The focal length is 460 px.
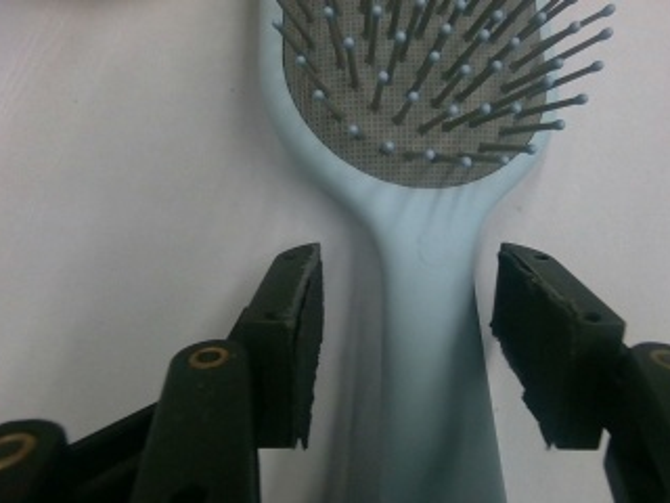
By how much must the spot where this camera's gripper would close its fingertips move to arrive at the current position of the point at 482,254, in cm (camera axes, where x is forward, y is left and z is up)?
(0.2, -1.9, 0.7)

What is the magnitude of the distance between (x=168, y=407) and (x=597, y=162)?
0.12 metres

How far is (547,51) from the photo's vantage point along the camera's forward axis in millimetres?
92

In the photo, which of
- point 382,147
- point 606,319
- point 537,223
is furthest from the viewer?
point 537,223

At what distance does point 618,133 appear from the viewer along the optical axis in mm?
122

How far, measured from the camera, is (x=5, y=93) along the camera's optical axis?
120mm

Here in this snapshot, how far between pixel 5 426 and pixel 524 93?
0.10m

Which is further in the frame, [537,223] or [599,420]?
[537,223]

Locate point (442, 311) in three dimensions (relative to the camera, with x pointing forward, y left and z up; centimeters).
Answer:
(8.5, -2.1, -1.1)

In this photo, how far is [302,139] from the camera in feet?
0.30

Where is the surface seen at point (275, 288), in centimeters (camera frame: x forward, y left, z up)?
(7.8, 1.0, -0.6)

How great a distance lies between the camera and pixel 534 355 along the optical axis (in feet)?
0.25

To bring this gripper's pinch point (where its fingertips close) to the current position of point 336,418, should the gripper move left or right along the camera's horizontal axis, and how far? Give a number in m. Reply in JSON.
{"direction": "left", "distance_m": 0.018}

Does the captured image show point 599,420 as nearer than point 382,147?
Yes

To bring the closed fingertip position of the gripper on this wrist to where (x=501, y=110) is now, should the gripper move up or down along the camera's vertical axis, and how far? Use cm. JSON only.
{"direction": "up", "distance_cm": 3.6}

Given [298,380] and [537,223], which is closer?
[298,380]

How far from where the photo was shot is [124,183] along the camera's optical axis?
0.384ft

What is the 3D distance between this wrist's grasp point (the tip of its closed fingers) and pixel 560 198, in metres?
0.05

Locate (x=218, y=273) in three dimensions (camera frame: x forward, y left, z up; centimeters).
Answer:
(11.4, 2.8, -0.5)

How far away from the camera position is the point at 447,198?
0.292 ft

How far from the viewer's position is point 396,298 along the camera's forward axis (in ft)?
0.28

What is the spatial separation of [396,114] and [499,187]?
0.085 ft

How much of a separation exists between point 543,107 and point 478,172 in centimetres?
1.8

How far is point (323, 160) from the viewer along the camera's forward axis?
91 mm

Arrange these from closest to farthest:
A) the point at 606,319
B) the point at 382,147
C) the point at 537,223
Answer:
1. the point at 606,319
2. the point at 382,147
3. the point at 537,223

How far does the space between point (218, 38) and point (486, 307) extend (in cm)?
9.8
